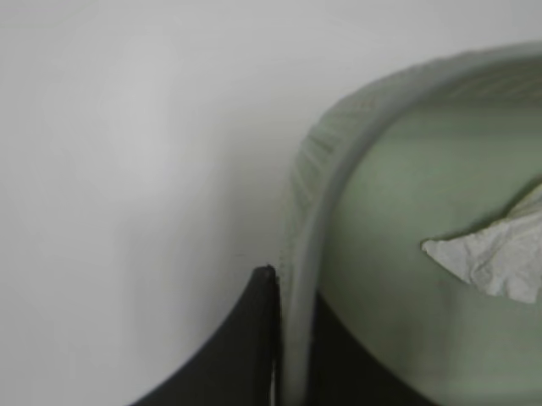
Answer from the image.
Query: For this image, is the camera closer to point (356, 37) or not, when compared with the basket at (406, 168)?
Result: no
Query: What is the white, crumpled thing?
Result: A piece of tissue or paper
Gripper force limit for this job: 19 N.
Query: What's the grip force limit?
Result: The gripper force limit is 19 N.
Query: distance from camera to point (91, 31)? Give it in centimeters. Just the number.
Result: 19.3
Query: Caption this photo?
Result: Gripper at a container's rim
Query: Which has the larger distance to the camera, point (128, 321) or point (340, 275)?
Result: point (128, 321)
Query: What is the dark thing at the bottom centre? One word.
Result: Gripper
